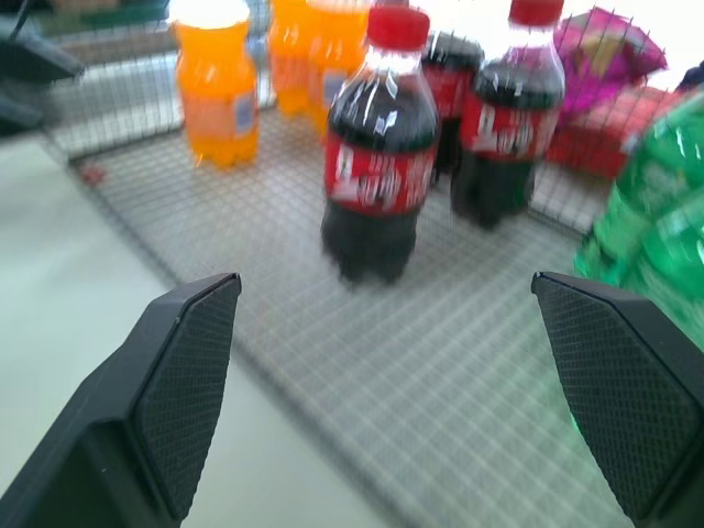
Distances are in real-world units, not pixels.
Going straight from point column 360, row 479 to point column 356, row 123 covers 181 millimeters.
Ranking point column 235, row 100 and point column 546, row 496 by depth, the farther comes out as point column 235, row 100.
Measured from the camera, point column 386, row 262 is 288 millimeters away.
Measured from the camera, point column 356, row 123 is 236 millimeters away.
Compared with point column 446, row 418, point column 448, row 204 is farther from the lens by 137 millimeters.
